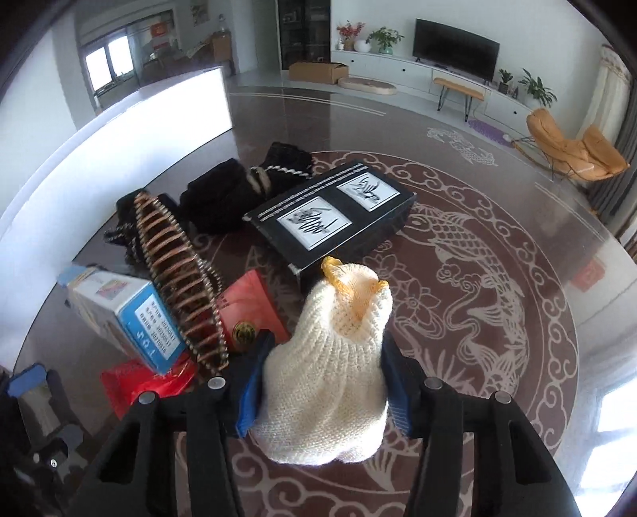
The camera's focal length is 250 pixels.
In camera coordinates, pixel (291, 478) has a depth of 3.6 in.
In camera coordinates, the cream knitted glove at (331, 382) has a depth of 3.4 in.
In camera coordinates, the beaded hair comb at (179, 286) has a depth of 4.2 in.
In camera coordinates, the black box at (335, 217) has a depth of 5.5 in.
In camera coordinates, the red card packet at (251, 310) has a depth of 4.8 in.
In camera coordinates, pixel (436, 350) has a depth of 5.1 in.
